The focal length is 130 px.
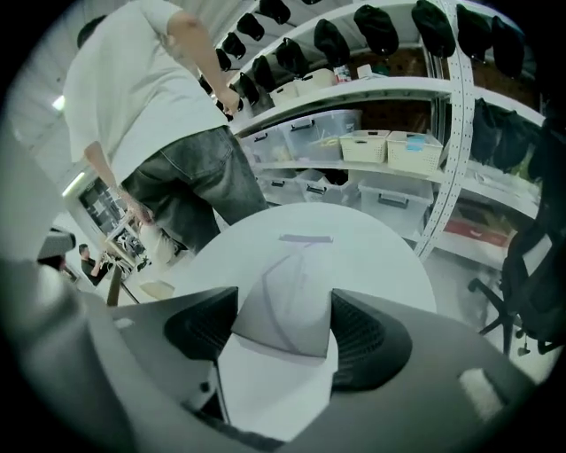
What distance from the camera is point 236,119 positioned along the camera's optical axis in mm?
1070

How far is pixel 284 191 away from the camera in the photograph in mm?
1290

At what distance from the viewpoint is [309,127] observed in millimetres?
640

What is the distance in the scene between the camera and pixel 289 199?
136.4 centimetres

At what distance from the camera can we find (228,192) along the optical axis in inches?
16.06

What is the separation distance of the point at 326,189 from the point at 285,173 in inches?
23.98

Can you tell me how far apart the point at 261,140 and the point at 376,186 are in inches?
37.64

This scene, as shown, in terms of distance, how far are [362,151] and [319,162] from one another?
29.4 cm

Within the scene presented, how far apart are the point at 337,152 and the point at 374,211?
43.8 centimetres

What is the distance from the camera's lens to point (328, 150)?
28.16 inches

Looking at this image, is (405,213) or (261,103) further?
(261,103)

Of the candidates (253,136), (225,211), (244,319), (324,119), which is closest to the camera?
(244,319)

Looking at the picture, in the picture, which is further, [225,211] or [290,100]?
[290,100]

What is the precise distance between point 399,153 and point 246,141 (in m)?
1.22

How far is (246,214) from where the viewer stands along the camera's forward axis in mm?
485

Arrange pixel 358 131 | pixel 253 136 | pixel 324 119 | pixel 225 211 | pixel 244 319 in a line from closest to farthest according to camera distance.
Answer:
pixel 244 319 < pixel 225 211 < pixel 324 119 < pixel 358 131 < pixel 253 136

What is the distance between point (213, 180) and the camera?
366 millimetres

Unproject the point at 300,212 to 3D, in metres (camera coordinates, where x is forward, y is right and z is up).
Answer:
(0.282, 0.038, 0.030)

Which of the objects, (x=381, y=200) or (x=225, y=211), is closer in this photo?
(x=225, y=211)

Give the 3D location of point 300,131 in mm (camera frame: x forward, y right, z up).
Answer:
(726, 111, 596)

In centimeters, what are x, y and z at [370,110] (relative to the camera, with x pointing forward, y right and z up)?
(78.1, 74.5, 98.1)

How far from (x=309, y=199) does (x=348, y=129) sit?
1.994 feet

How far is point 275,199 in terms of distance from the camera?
1507 millimetres
